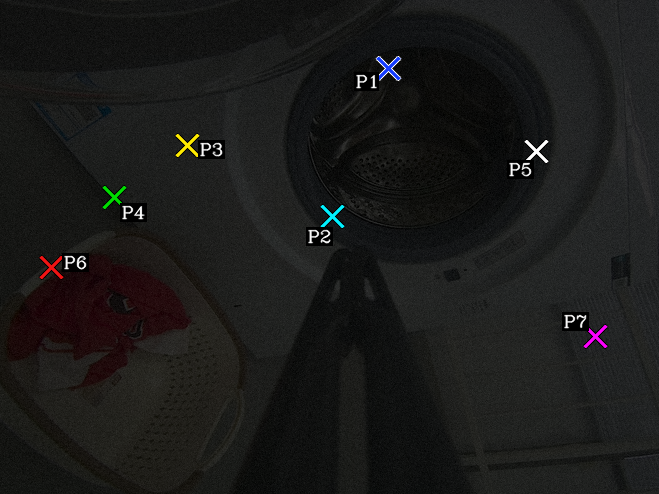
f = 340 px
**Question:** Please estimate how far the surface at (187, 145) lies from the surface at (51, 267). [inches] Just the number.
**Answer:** 8.8

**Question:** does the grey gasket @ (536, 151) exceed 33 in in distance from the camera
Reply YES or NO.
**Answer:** NO

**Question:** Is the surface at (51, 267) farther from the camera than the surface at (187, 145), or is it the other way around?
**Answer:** surface at (187, 145)

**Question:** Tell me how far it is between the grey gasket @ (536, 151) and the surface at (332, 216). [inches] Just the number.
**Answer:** 11.7

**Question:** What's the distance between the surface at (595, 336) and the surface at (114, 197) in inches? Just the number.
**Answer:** 69.2

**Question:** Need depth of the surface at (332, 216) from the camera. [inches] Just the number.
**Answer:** 20.7

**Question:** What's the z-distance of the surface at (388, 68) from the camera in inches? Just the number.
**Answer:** 28.0

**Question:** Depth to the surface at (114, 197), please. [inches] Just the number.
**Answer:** 22.0

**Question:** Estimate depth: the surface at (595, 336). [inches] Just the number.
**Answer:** 53.4

